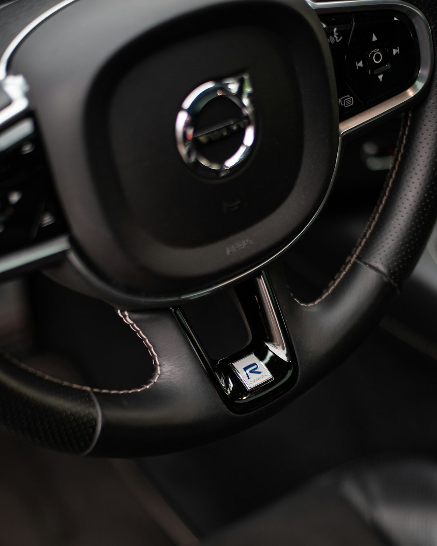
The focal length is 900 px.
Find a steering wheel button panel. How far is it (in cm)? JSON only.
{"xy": [370, 57], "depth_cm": 47.2}
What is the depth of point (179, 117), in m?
0.420
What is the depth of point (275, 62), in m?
0.438
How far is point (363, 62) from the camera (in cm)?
47.0
